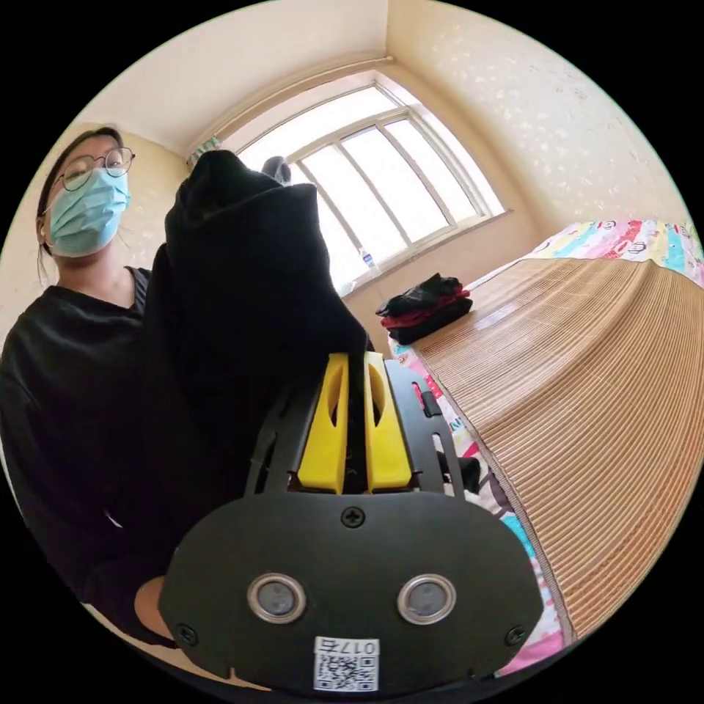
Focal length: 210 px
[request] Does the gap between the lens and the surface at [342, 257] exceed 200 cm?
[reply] nope
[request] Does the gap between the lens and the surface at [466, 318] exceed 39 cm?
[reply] yep
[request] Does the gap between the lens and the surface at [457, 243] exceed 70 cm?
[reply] yep
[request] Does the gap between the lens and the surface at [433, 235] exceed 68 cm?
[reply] yep
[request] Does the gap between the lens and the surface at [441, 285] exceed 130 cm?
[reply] nope
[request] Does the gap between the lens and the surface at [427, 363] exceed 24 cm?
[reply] yep
